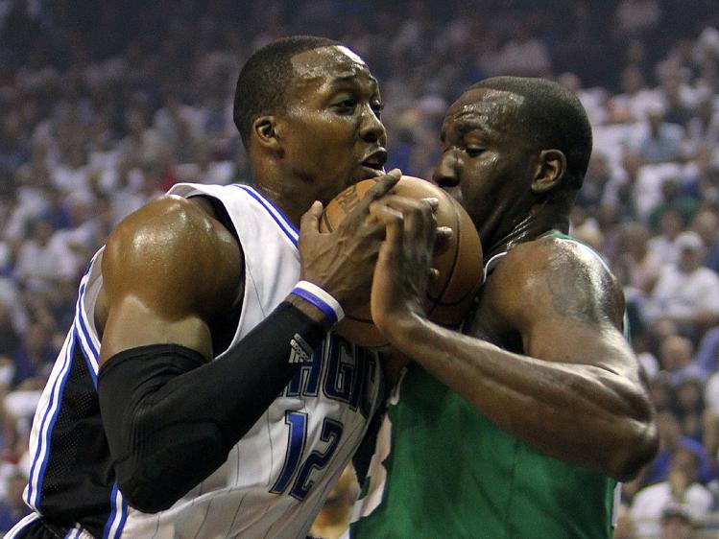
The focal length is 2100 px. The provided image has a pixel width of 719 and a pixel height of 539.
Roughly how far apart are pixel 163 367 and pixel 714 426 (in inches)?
367

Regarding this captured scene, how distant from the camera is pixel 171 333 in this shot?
4465mm

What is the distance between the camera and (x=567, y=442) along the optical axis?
418 cm

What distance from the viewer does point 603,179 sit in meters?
18.2

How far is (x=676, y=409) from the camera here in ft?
44.9

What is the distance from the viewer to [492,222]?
18.4 feet

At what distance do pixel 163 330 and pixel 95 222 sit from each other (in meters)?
17.1

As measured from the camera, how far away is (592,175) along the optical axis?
18.3m

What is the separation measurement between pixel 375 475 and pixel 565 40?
1818cm

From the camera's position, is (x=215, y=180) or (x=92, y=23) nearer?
(x=215, y=180)

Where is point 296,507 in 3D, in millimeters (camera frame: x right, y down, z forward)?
(-157, 592, 5211)

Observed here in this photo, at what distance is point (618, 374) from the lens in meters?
4.19

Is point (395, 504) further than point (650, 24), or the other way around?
point (650, 24)

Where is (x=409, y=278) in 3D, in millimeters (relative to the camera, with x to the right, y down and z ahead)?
(105, 19, 4414)

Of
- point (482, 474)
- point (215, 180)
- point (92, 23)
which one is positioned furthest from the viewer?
point (92, 23)

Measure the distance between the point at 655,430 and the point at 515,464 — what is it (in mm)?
824

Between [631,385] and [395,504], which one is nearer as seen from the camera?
[631,385]

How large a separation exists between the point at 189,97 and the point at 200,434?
2178 centimetres

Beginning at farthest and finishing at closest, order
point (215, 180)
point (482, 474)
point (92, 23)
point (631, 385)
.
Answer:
point (92, 23) → point (215, 180) → point (482, 474) → point (631, 385)

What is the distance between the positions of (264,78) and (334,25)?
828 inches

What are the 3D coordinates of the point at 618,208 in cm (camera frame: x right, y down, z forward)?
(220, -52, 1780)

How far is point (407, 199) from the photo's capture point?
15.1ft

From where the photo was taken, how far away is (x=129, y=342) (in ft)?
14.6
